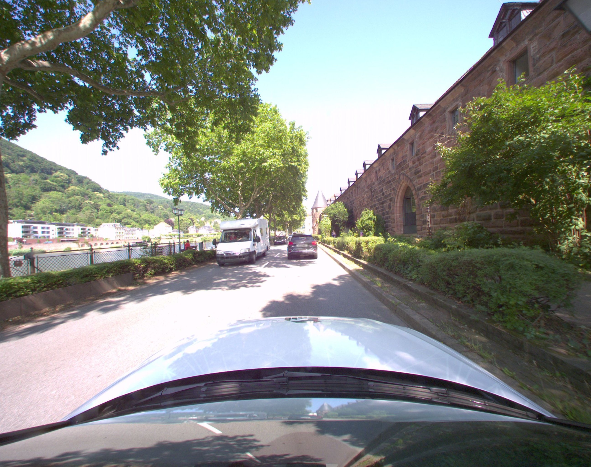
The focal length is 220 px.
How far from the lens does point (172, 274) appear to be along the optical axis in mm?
9755

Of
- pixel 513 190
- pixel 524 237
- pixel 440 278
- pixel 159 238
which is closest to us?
pixel 440 278

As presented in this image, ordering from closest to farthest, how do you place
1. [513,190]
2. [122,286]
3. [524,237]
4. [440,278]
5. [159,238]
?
[440,278]
[513,190]
[122,286]
[524,237]
[159,238]

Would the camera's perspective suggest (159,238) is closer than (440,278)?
No

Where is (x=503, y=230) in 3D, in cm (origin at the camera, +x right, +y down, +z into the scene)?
(907, -6, 984)

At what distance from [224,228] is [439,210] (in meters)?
13.5

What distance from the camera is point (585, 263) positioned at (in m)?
5.76

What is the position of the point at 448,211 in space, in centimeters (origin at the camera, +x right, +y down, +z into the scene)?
(899, -122, 1339)

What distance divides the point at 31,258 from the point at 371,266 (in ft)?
40.7

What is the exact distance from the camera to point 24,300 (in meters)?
4.72

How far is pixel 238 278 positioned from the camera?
777 centimetres

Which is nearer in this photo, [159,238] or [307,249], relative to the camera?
[307,249]

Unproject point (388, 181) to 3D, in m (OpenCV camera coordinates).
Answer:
(8.75, -4.92, 21.85)

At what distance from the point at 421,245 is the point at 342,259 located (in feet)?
19.9

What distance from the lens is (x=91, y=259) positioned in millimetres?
10561

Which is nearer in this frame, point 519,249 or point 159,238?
point 519,249

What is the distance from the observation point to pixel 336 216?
36814mm

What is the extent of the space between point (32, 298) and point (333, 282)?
7259mm

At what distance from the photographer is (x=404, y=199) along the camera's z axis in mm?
20092

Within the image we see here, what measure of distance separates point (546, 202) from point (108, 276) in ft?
41.4

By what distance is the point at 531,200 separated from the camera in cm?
671

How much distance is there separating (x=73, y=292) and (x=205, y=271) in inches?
190

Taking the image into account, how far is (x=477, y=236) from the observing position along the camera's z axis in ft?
32.7
